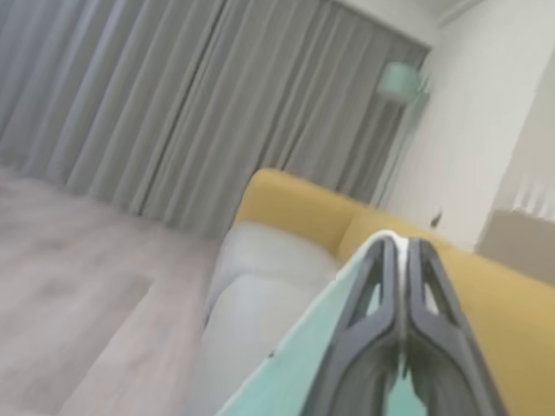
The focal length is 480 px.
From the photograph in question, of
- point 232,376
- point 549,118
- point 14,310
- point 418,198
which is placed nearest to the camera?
point 232,376

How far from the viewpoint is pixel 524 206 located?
183.3 centimetres

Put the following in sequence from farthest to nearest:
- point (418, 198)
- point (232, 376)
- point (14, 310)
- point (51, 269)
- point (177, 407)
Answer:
point (418, 198), point (51, 269), point (14, 310), point (177, 407), point (232, 376)

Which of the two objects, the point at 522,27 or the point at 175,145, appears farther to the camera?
the point at 175,145

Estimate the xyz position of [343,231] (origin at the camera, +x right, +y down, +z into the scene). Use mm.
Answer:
(398, 144, 2889)

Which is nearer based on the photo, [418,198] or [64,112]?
[418,198]

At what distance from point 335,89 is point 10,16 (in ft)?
7.255

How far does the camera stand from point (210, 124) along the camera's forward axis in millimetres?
3739

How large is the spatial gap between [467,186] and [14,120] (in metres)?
3.061

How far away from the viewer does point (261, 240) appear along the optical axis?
2327mm

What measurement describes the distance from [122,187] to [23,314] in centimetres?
215.3

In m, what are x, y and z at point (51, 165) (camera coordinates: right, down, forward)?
(-1.509, -0.290, 3.713)

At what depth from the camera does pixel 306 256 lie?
2.241 m

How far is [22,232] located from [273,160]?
1.799 metres

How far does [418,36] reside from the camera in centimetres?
371.3

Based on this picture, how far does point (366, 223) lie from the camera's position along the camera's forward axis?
2.545m

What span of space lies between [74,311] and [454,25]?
3.091 m

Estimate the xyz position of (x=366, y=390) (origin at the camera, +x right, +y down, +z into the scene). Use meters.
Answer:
(0.013, 0.027, 0.070)

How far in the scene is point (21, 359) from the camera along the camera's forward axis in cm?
139.8

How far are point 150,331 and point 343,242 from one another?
132.0cm

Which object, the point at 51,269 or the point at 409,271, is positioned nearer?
the point at 409,271

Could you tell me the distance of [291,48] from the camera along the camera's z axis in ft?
12.183

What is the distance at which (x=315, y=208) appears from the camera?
2.915m
